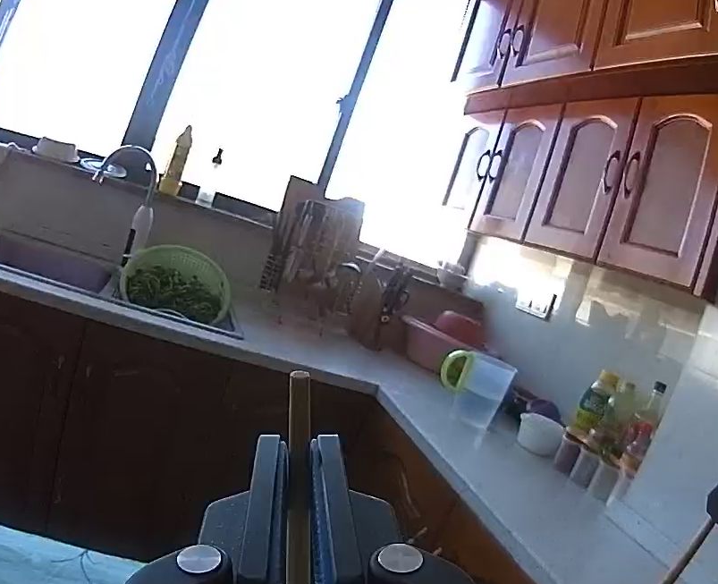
Could you estimate how far the point at (140, 407) is from the camera? Round it.
The point at (140, 407) sits about 1.2 m away.
From the point at (278, 61), how far is the point at (54, 18)? Round it.
approx 0.8 m
Is the point at (605, 224) nearer the camera than the point at (74, 176), or is it the reverse?
Should be the point at (605, 224).
